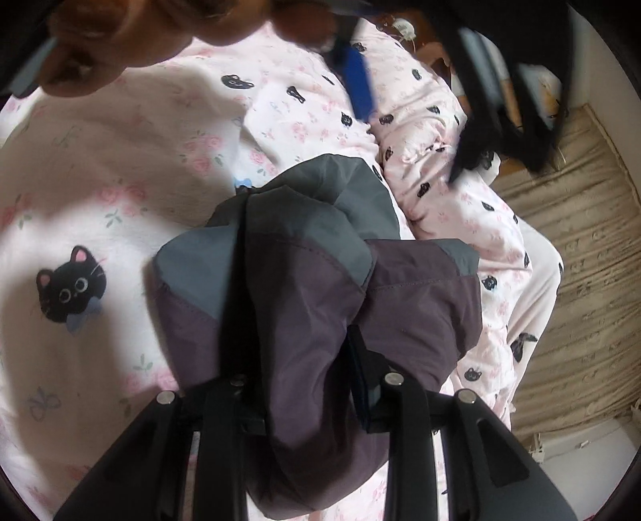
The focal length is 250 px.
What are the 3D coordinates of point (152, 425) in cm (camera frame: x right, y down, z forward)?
(-4.8, 4.7, 5.1)

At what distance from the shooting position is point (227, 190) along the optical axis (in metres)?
0.106

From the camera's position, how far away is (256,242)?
3.54 inches

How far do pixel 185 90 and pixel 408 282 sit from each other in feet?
0.546

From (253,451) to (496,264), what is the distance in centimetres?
43.8

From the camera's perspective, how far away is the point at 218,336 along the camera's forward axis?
0.276ft

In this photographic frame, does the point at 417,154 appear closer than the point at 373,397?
No

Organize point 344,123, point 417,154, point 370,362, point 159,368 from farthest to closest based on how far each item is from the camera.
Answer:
point 417,154, point 344,123, point 370,362, point 159,368

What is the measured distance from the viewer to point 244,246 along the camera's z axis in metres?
0.092

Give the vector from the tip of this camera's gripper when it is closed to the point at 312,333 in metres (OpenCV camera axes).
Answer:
(-0.002, -0.013, -0.042)

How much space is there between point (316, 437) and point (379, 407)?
0.031 m

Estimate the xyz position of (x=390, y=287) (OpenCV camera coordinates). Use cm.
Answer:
(4.0, 0.9, 12.6)

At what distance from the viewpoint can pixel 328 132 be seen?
26.8 centimetres

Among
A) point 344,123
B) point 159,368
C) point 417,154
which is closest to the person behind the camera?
point 159,368

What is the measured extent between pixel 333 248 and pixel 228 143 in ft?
0.267

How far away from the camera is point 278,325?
0.081 meters

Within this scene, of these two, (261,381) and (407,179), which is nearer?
(261,381)

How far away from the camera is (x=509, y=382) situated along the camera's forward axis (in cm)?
32.5

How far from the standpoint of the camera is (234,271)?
0.089 m

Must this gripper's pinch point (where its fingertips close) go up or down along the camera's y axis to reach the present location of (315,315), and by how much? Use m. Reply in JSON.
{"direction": "up", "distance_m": 0.020}

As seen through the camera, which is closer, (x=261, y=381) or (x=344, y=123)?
(x=261, y=381)

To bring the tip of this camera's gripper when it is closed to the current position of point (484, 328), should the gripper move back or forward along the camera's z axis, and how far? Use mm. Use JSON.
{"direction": "forward", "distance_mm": 193}

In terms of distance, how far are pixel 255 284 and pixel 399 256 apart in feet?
0.287

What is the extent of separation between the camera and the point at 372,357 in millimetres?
90

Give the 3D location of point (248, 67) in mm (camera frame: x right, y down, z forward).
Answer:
(-59, -180, 159)

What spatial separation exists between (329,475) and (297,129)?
0.829 feet

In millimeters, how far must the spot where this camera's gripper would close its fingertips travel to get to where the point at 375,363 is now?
48
